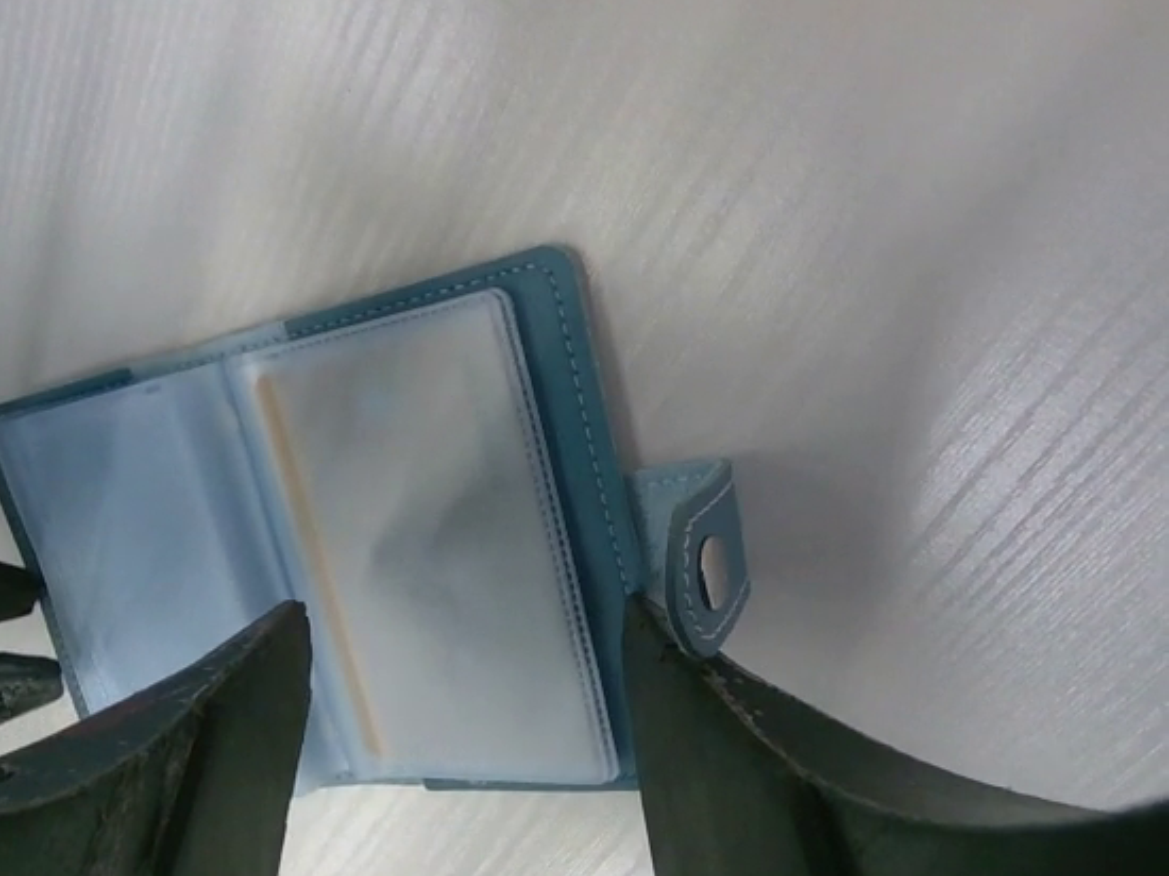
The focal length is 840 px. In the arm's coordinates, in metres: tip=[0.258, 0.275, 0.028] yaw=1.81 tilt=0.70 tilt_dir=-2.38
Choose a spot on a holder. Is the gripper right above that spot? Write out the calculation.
Holder: pixel (585, 445)
Going straight down, the gripper lands at: (491, 595)
Gap right in the image ≈ 0.017 m
Gap up in the image ≈ 0.030 m
Image right, in the arm's axes = (cos(yaw), sin(yaw)) = (cos(1.81), sin(1.81)) = (-0.237, 0.972)
Image up, in the arm's axes = (-sin(yaw), cos(yaw)) = (-0.972, -0.237)
Move = gap right · image right + gap up · image up = 0.017 · (-0.237, 0.972) + 0.030 · (-0.972, -0.237) = (-0.033, 0.009) m
Target = tip + move = (0.258, 0.275) + (-0.033, 0.009) = (0.225, 0.284) m
Distance to move = √((-0.033)² + 0.009²) = 0.034 m
Lined up (within 0.02 m)? 0.034 ≥ 0.02, so no
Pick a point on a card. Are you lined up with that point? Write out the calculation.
Card: pixel (315, 560)
Going straight down, the gripper lands at: (491, 595)
Gap right in the image ≈ -0.039 m
Gap up in the image ≈ 0.001 m
Image right, in the arm's axes = (cos(yaw), sin(yaw)) = (cos(1.81), sin(1.81)) = (-0.237, 0.972)
Image up, in the arm's axes = (-sin(yaw), cos(yaw)) = (-0.972, -0.237)
Move = gap right · image right + gap up · image up = -0.039 · (-0.237, 0.972) + 0.001 · (-0.972, -0.237) = (0.008, -0.038) m
Target = tip + move = (0.258, 0.275) + (0.008, -0.038) = (0.266, 0.237) m
Distance to move = √(0.008² + (-0.038)²) = 0.039 m
Lined up (within 0.02 m)? 0.039 ≥ 0.02, so no
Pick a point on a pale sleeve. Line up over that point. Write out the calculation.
Pale sleeve: pixel (436, 541)
Going straight down, the gripper lands at: (491, 595)
Gap right in the image ≈ -0.011 m
Gap up in the image ≈ 0.009 m
Image right, in the arm's axes = (cos(yaw), sin(yaw)) = (cos(1.81), sin(1.81)) = (-0.237, 0.972)
Image up, in the arm's axes = (-sin(yaw), cos(yaw)) = (-0.972, -0.237)
Move = gap right · image right + gap up · image up = -0.011 · (-0.237, 0.972) + 0.009 · (-0.972, -0.237) = (-0.006, -0.013) m
Target = tip + move = (0.258, 0.275) + (-0.006, -0.013) = (0.252, 0.262) m
Distance to move = √((-0.006)² + (-0.013)²) = 0.014 m
Lined up already (within 0.02 m)? 0.014 < 0.02, so yes
